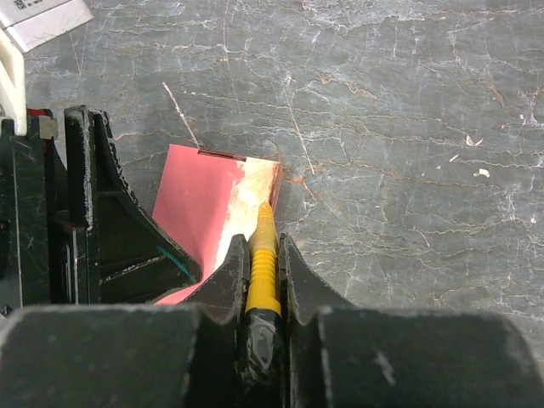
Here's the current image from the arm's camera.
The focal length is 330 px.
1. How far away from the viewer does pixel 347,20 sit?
Around 0.265 m.
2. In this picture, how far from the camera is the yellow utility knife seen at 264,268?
Around 0.112 m.
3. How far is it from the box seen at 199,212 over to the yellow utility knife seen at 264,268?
Around 0.122 m.
